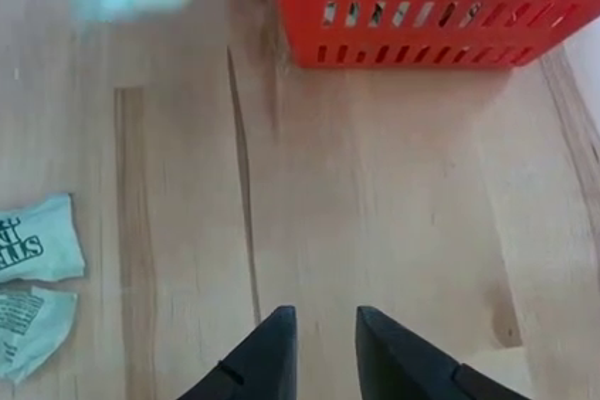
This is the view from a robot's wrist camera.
Q1. Please say whether the red basket at column 343, row 33 appears left or right of the Truvia sachet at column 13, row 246 in the photo.
A1. Right.

Q2. For reaching the red basket at column 343, row 33, does the Truvia sachet go up or down in the picture?
A2. Up.

